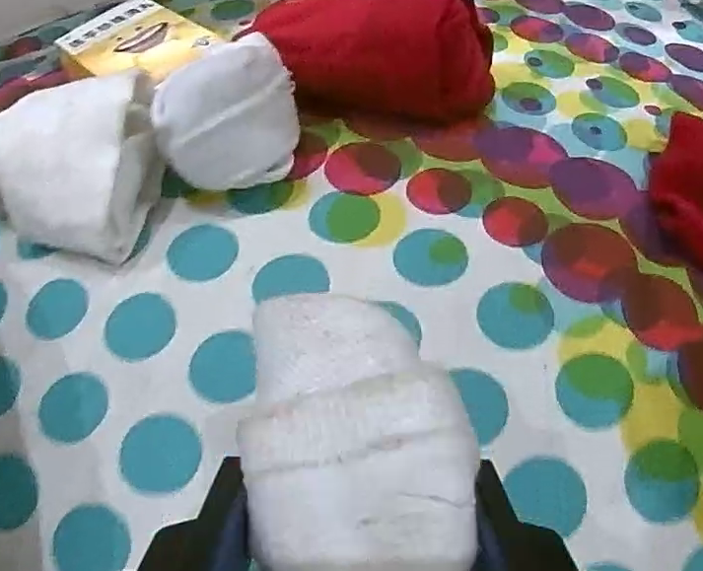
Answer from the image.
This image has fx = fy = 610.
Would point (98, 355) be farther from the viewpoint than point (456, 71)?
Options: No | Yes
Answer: No
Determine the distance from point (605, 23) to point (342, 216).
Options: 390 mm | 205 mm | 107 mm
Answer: 205 mm
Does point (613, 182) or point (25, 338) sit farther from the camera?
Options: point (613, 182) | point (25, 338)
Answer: point (613, 182)
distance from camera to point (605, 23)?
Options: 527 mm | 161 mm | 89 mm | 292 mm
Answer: 292 mm
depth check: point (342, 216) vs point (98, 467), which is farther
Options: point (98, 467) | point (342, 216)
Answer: point (342, 216)
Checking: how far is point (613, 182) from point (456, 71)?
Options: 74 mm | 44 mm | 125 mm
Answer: 74 mm
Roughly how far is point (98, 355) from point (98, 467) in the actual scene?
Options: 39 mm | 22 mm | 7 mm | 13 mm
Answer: 39 mm
